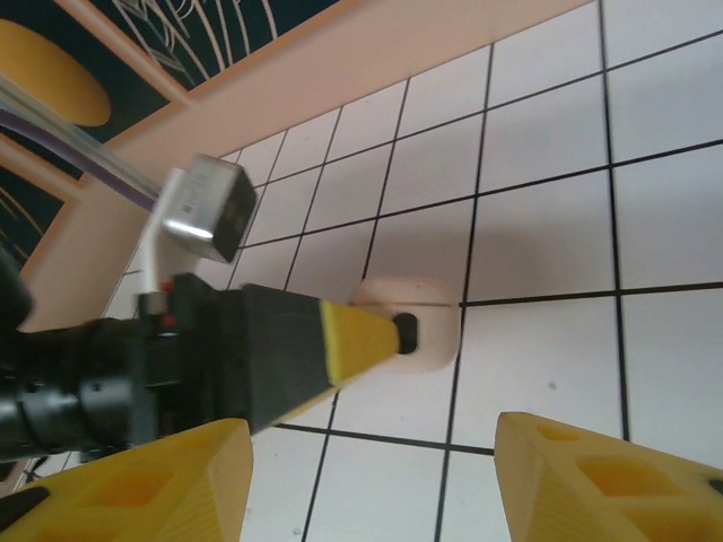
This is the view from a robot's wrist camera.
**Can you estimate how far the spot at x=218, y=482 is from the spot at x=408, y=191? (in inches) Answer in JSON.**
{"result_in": 14.6}

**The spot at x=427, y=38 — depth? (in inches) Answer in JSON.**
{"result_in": 18.6}

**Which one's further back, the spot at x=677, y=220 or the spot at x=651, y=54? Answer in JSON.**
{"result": "spot at x=651, y=54"}

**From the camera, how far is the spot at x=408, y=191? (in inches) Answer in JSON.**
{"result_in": 16.6}

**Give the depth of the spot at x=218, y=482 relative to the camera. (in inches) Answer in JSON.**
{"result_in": 3.0}

